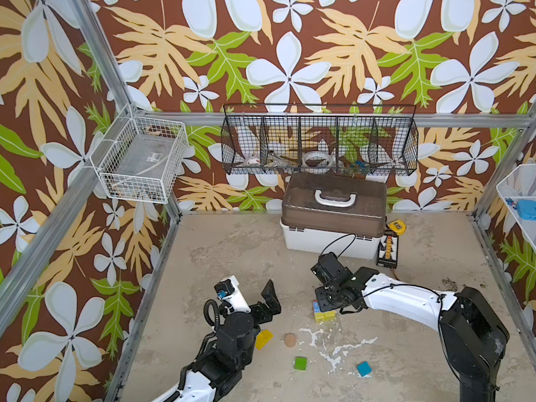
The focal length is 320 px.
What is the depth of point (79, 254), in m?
0.749
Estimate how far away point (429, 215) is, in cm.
123.8
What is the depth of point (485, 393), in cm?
55.8
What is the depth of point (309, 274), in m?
1.054
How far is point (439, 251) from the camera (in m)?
1.124
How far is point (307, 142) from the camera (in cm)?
99.5
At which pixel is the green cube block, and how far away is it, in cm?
(300, 362), 87.1 cm
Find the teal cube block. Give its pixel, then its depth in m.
(364, 368), 0.863 m
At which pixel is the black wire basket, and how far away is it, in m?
(301, 139), 0.985 m
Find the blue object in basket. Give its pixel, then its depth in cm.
(529, 209), 87.0 cm
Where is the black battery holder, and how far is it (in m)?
(388, 248), 1.103 m
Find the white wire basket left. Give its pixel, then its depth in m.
(143, 159), 0.873 m
